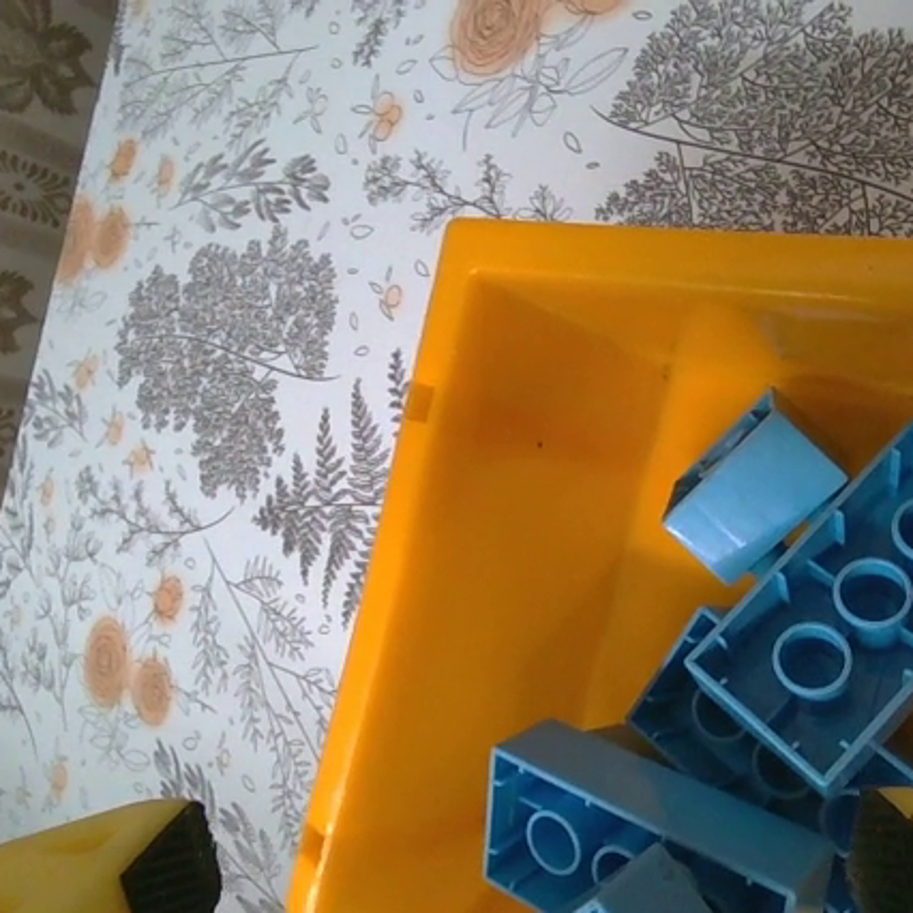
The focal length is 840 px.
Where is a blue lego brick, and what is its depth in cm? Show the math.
Pixel: (761, 481)
Endpoints: (692, 552), (807, 437)
Size in pixels = √((807 − 692)² + (552 − 437)²) = 163 px
Actual size ≈ 3.1 cm
Depth = focal length × actual size ÷ size in pixels = 840 × 3.1 ÷ 163 = 16.0 cm
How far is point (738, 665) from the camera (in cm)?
15.2
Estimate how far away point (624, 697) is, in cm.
21.0
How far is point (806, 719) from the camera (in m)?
0.14
